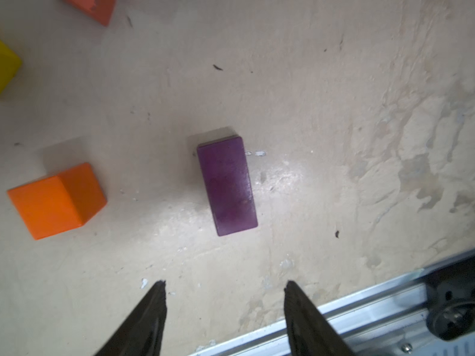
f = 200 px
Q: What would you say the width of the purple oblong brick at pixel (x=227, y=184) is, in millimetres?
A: 28 mm
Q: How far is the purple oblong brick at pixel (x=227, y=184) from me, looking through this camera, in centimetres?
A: 13 cm
